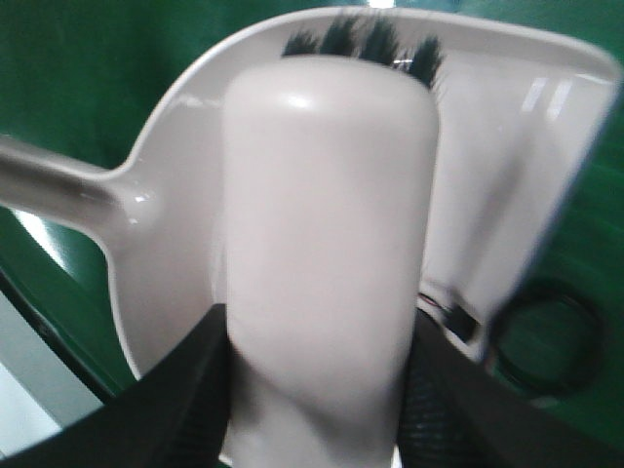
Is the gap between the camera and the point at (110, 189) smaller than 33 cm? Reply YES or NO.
YES
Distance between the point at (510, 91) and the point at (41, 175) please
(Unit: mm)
about 210 mm
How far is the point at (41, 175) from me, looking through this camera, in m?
about 0.221 m
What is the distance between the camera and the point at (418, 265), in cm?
about 9.5 cm
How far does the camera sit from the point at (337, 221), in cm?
about 8.2 cm
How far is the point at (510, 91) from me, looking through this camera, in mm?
about 208 mm
